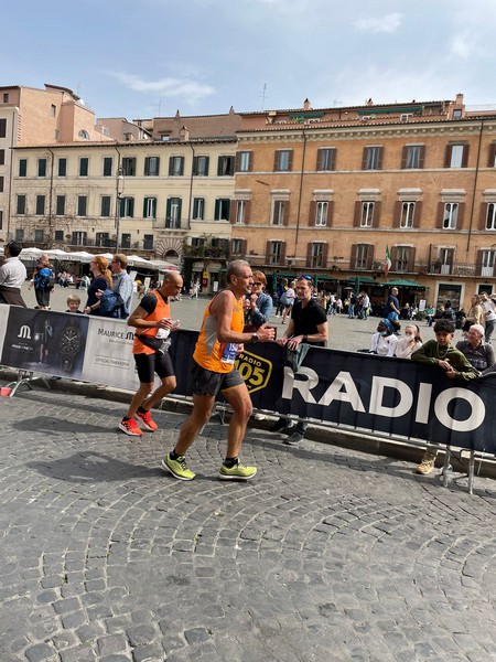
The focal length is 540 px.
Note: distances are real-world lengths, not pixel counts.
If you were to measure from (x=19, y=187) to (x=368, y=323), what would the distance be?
40.2 m

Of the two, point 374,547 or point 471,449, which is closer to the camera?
point 374,547

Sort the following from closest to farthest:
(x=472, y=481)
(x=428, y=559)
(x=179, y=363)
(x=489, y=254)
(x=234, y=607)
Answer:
(x=234, y=607) → (x=428, y=559) → (x=472, y=481) → (x=179, y=363) → (x=489, y=254)

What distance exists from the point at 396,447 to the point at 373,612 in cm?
317

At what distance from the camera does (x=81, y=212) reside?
49875 mm

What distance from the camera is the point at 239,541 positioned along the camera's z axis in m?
3.53

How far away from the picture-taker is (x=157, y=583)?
2.98 meters

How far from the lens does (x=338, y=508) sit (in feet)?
13.9

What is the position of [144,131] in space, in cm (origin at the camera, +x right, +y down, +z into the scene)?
(-1072, -2069, 5644)

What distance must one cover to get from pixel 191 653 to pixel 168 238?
4624 centimetres

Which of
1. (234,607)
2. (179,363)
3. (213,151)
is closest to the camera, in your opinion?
(234,607)

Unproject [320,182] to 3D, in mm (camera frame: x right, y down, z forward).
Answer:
(5637, -11576, 42375)

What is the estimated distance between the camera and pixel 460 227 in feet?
126

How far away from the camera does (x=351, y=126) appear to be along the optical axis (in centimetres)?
4062

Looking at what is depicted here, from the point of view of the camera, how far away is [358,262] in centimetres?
4116

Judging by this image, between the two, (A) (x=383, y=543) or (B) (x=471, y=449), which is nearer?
(A) (x=383, y=543)

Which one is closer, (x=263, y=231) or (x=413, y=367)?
(x=413, y=367)

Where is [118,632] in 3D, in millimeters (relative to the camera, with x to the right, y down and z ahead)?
(-612, 1426, 2566)

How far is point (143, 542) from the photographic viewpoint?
3.43 metres

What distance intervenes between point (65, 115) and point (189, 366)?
57.3 m

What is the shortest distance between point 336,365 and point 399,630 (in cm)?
326

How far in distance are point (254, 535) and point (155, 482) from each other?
116 centimetres

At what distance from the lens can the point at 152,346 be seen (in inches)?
227
